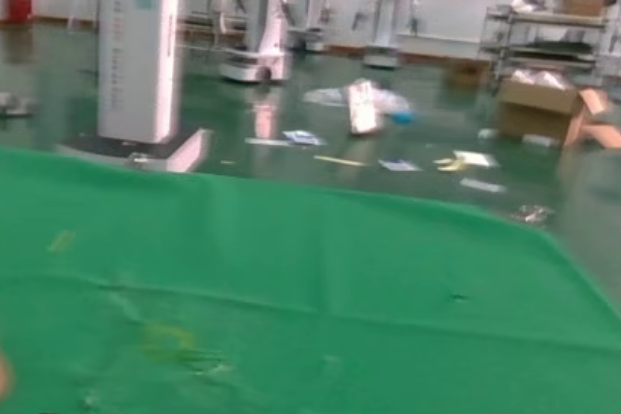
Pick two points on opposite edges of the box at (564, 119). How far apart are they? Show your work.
Physical span ≈ 35.8 cm
Opposite edges: (561, 143), (568, 88)
Apparent span = sqrt((568 - 561)^2 + (143 - 88)^2) = 55 px
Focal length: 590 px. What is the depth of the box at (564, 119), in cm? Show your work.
Depth = focal length * physical span / apparent span = 590 * 35.8 / 55 = 384.0 cm
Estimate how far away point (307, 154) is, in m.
3.457
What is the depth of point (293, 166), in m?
3.231
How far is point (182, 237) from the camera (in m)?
0.656
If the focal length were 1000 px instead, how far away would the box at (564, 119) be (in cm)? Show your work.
Depth = focal length * physical span / apparent span = 1000 * 35.8 / 55 = 650.9 cm
